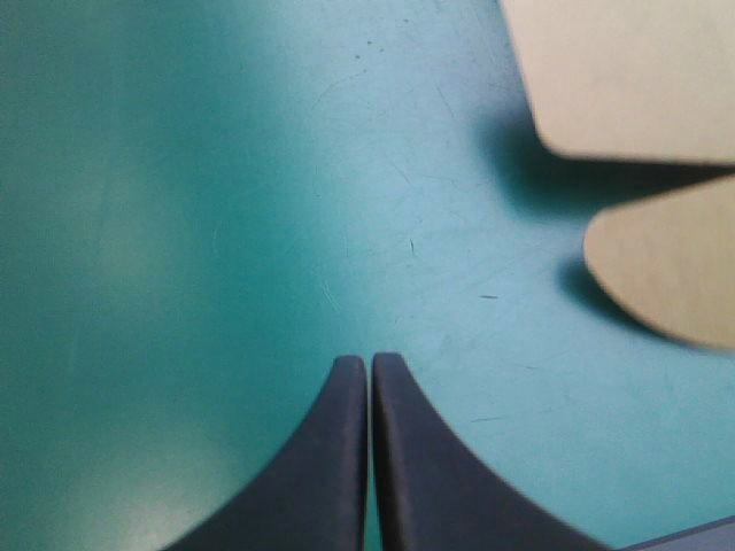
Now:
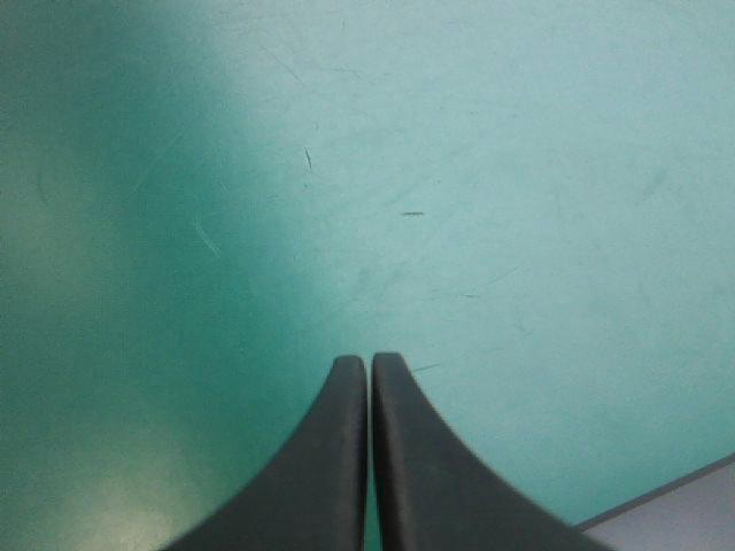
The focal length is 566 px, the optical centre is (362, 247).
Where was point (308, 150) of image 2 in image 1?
[412, 239]
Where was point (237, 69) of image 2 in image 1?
[363, 170]
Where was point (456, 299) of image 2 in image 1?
[518, 368]
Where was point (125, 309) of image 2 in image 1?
[269, 345]
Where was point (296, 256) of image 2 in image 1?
[397, 320]
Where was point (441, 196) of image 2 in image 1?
[513, 286]
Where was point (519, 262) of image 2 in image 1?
[570, 345]
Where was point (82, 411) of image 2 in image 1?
[233, 417]
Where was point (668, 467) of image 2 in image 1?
[674, 521]
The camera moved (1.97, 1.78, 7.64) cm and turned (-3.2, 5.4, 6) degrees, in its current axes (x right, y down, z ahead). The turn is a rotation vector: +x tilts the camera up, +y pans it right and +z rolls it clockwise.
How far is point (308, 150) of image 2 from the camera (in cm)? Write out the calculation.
Match in image 1: (412, 239)
Lens distortion: small
Corrected for the turn = (412, 239) rotated by (3.2, -5.4, -6) degrees = (356, 205)
Shift in y = 205 - 150 = 55 px
Pixels from centre = 205 - 247 = -42 px
Depth = (focal length * move down - pixels from centre * move ahead) / shift = (566 * 1.78 - (-42) * 7.64) / 55 = (1007.48 - (-320.88)) / 55 = 1328.36 / 55 = 24.2 cm
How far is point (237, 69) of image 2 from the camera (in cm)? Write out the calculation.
Match in image 1: (363, 170)
Lens distortion: small
Corrected for the turn = (363, 170) rotated by (3.2, -5.4, -6) degrees = (299, 140)
Shift in y = 140 - 69 = 71 px
Pixels from centre = 140 - 247 = -107 px
Depth = (focal length * move down - pixels from centre * move ahead) / shift = (566 * 1.78 - (-107) * 7.64) / 71 = (1007.48 - (-817.48)) / 71 = 1824.96 / 71 = 25.7 cm
